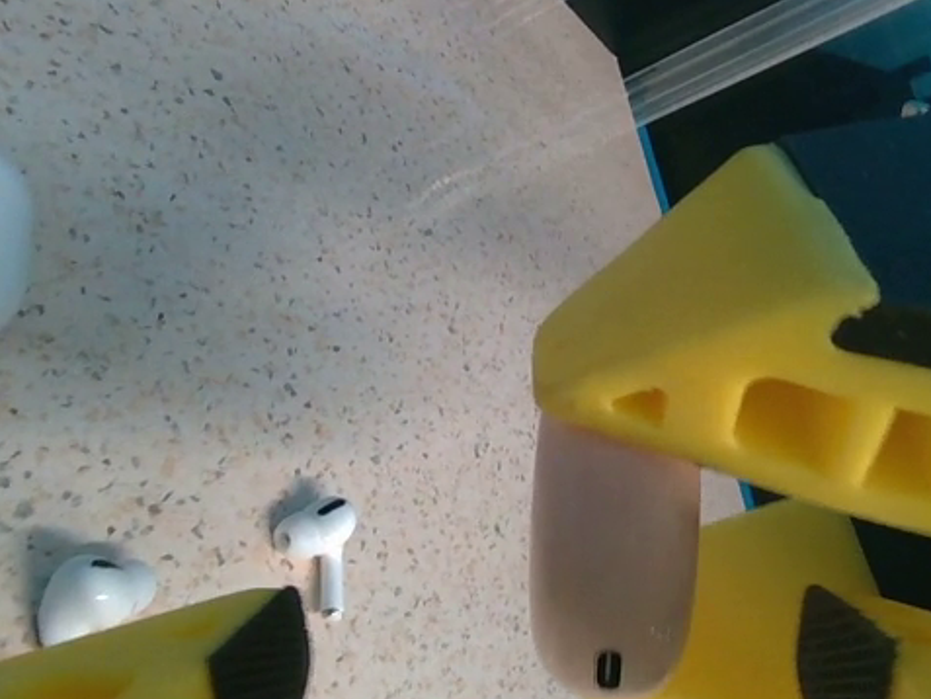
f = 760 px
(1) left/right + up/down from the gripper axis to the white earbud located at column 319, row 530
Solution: 6.4 centimetres left, 6.5 centimetres down
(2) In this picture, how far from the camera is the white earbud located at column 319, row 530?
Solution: 20.8 centimetres
